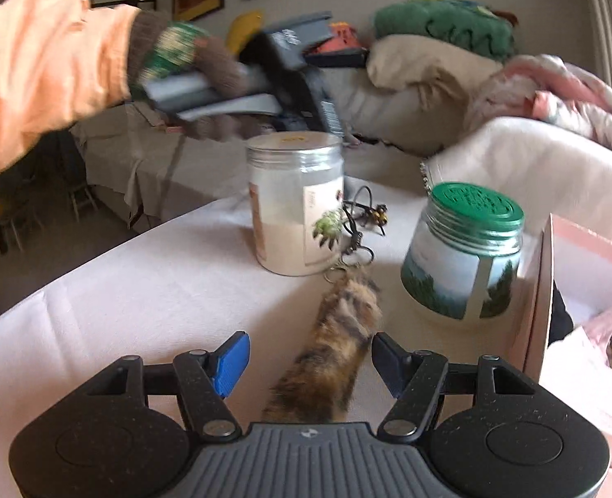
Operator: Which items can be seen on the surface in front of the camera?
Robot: Two jars, a furry tail with metal rings, and a pale pink box
Operator: Please give distance of the point at pixel (297,206) from the green-lidded jar at pixel (465,251). Report lengths in mm.
Robot: From the point at pixel (297,206) to the green-lidded jar at pixel (465,251) it is 115 millimeters.
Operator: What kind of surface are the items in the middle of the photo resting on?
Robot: They are resting on a surface covered with a plain white cloth.
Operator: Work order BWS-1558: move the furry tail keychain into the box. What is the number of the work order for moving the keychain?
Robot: BWS-1558
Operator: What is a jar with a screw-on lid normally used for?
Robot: It is normally used to store things such as food or small items and keep them sealed.
Operator: Which object lies further away from the lens, the white-clothed table at pixel (141,292) or the green-lidded jar at pixel (465,251)?
Robot: Ranking the white-clothed table at pixel (141,292) and the green-lidded jar at pixel (465,251) by depth, the farther comes out as the white-clothed table.
